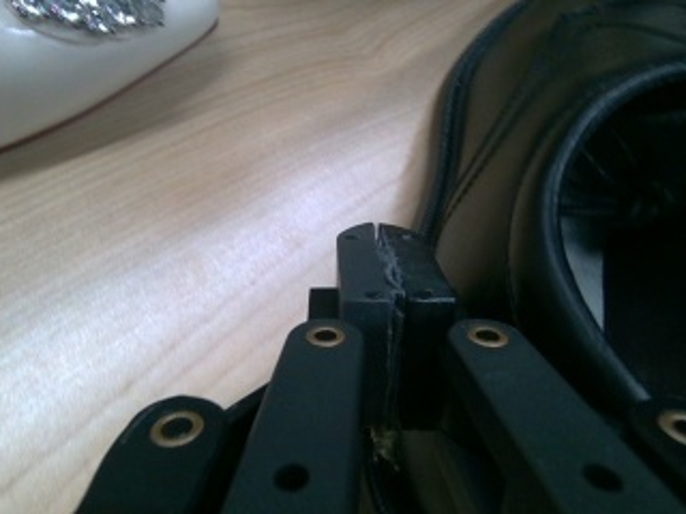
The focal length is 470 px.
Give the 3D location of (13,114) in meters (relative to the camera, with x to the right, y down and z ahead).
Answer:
(-0.088, -0.038, 0.121)

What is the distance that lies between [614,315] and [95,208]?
0.637 feet

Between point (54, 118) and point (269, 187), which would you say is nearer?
point (54, 118)

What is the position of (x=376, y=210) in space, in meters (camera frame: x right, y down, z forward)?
(0.012, -0.017, 0.170)

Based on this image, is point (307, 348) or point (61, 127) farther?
point (61, 127)

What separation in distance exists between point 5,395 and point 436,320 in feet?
0.366

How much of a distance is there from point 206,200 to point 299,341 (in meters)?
0.092

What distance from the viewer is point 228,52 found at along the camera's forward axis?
0.573 feet

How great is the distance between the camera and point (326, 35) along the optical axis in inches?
7.57

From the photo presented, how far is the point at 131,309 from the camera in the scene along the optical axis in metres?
0.133

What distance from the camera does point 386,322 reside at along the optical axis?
0.082 meters

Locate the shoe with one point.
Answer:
(627, 193)

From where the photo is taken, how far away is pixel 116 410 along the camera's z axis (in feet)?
0.404

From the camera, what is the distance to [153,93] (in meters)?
0.159

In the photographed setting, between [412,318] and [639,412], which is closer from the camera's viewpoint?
[639,412]

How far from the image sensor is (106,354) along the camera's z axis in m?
0.127

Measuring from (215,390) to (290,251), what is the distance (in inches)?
1.96

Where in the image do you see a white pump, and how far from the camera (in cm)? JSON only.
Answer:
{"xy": [37, 65], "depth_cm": 11.5}

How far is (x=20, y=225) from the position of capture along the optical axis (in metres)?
0.132
